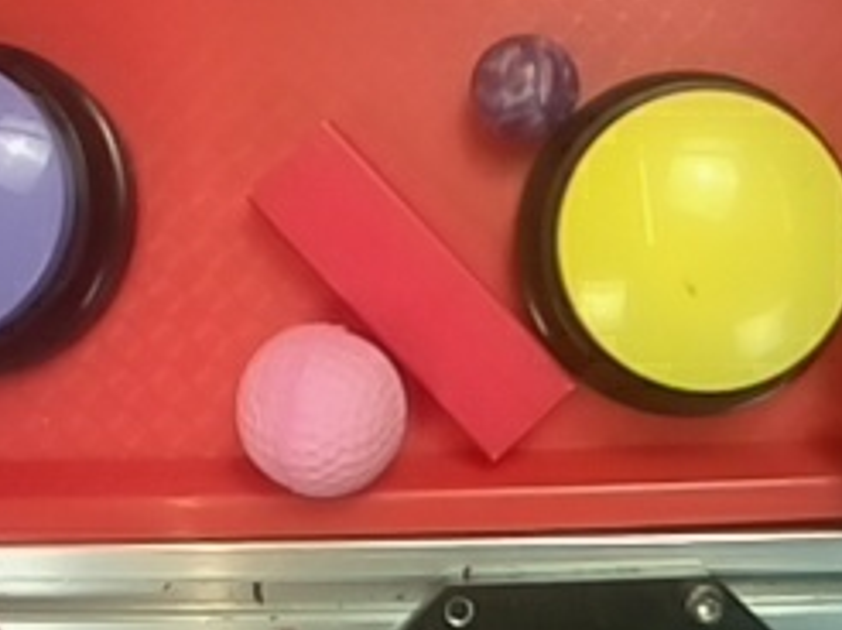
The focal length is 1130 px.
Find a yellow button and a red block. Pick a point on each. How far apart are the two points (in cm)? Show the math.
Yellow button: at (703, 234), depth: about 25.9 cm
Red block: at (409, 285), depth: about 28.1 cm
Offset across the image: about 7.0 cm
Depth offset = 28.1 - 25.9 = 2.2 cm
Total distance = sqrt(offset across the image^2 + depth offset^2) = sqrt(7.0^2 + 2.2^2) = 7.3 cm
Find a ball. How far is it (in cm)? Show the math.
Position in the image: (521, 83)
Edges: (482, 130), (562, 50)
Size in pixels = sqrt((562 - 482)^2 + (130 - 50)^2) = 113 px
True size: about 2.8 cm
Depth = focal length * true size / size in pixels = 1130 * 2.8 / 113 = 28.0 cm
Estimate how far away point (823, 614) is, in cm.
27.4
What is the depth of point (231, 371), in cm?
29.2
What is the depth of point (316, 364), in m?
0.269
